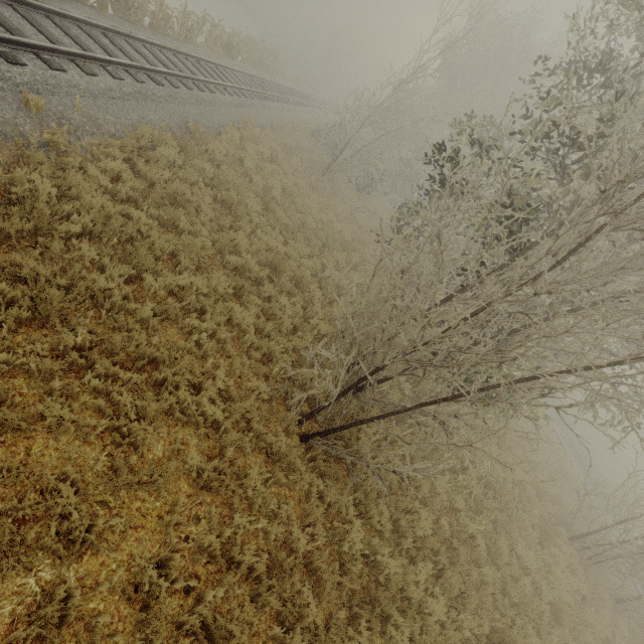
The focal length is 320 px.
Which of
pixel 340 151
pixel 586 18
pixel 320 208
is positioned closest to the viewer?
pixel 586 18

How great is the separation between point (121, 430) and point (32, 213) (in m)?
3.94

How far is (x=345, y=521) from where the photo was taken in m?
5.93

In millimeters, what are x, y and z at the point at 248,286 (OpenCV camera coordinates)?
(-1781, -860, 7754)

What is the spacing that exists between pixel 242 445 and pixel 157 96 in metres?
11.1

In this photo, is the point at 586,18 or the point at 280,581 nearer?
the point at 280,581

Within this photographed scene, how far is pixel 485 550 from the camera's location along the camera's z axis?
8.49 meters

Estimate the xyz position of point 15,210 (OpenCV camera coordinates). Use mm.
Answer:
(-4669, -1694, 4906)

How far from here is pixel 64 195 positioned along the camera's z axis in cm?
610

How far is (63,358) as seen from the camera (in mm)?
4609

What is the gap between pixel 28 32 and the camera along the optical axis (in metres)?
7.45

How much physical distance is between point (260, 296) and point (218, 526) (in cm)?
544

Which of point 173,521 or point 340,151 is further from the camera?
point 340,151

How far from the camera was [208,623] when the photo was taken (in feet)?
12.5

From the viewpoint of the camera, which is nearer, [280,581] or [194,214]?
[280,581]

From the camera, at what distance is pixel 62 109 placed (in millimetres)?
6934

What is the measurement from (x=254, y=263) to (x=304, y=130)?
19.8m

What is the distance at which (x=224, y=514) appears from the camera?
16.0 ft

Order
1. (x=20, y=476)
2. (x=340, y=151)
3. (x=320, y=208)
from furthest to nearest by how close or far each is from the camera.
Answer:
(x=340, y=151) → (x=320, y=208) → (x=20, y=476)

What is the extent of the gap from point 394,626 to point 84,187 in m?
9.90

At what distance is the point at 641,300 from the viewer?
6.30 metres

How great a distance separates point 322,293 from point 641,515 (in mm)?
13035
